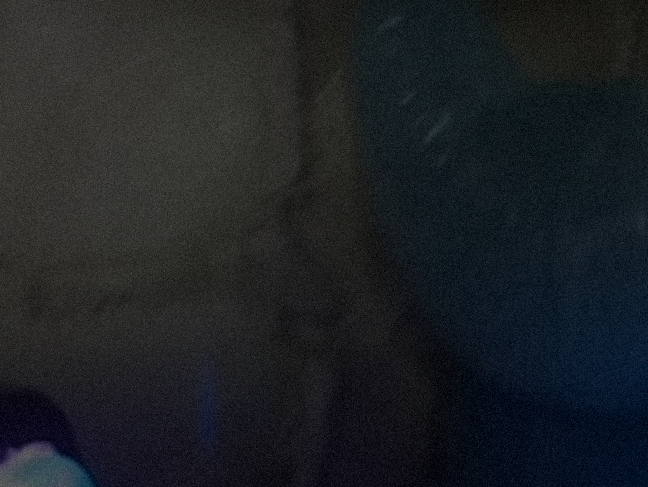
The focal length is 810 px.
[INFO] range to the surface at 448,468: 4.0 inches
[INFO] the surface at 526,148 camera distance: 3.2 inches
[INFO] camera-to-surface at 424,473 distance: 4.1 inches
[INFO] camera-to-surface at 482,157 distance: 3.3 inches
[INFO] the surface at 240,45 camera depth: 3.9 inches
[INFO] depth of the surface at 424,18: 3.5 inches
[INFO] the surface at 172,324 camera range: 3.9 inches
